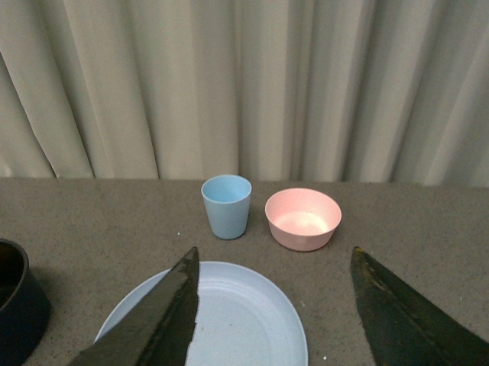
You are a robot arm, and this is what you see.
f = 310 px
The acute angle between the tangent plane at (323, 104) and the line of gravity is 1 degree.
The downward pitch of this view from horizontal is 32 degrees.
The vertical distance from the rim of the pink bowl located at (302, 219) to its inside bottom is 4 cm.
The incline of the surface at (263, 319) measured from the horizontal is 14 degrees.
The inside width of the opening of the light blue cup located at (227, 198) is 7 cm.
